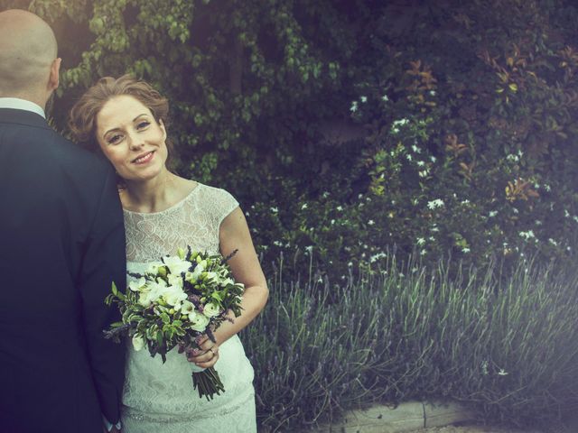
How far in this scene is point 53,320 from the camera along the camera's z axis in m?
2.12

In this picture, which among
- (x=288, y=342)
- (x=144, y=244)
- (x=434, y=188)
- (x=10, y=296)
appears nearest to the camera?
(x=10, y=296)

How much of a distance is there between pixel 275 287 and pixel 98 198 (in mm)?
2718

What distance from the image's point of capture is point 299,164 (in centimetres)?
579

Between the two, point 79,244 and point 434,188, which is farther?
point 434,188

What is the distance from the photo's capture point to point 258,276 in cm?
261

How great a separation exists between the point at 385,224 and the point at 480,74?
60.7 inches

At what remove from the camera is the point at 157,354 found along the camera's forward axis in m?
2.41

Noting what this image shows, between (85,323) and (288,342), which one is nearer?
(85,323)

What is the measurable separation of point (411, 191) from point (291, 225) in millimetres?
1002

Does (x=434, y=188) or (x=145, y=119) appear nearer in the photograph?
(x=145, y=119)

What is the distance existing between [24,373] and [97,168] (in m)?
0.67

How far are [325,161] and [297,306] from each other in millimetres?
1815

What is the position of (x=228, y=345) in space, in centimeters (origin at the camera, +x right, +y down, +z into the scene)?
(-23, 48, 255)

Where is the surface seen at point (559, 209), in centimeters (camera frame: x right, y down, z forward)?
(232, -6, 589)

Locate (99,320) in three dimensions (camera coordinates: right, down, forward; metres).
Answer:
(-0.60, 0.33, 2.19)

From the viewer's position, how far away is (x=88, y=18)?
4996 mm

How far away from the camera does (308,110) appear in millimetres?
5797

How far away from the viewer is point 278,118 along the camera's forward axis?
226 inches

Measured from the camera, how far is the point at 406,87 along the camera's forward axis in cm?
565

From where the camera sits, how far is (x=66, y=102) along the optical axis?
5.45 metres

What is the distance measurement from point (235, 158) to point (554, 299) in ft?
8.86

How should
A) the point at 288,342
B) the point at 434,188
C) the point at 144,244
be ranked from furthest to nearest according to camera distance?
the point at 434,188 → the point at 288,342 → the point at 144,244
